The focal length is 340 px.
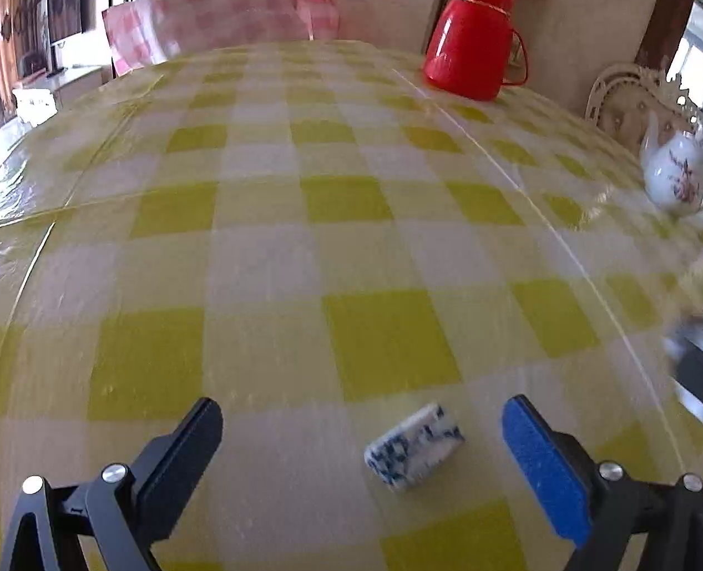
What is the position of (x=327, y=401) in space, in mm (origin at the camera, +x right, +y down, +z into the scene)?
(-10, 47, 132)

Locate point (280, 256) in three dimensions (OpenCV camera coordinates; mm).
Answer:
(-38, -16, 181)

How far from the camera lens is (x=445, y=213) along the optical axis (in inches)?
9.16

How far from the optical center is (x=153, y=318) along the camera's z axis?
0.14 metres

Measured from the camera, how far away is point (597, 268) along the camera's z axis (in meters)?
0.23

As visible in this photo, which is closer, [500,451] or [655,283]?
[500,451]

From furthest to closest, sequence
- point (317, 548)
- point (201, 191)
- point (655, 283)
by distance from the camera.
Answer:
1. point (655, 283)
2. point (201, 191)
3. point (317, 548)

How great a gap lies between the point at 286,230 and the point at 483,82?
1.548 ft

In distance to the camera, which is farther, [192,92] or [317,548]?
[192,92]

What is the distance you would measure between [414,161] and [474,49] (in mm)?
335

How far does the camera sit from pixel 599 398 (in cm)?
14.8

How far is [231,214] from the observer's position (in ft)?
0.66

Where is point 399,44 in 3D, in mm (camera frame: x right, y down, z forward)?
(155, -836, 963)

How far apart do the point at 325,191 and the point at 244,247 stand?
2.95 inches

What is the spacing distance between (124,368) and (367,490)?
11.5 cm

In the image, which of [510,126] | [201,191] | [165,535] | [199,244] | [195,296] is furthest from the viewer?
[510,126]

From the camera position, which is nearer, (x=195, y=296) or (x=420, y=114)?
(x=195, y=296)

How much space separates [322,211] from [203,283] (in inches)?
3.47

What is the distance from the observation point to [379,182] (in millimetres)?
246

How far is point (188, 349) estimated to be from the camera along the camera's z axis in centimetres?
13.7

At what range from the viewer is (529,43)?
940mm

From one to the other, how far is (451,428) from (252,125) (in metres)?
0.30

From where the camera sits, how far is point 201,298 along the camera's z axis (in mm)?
156
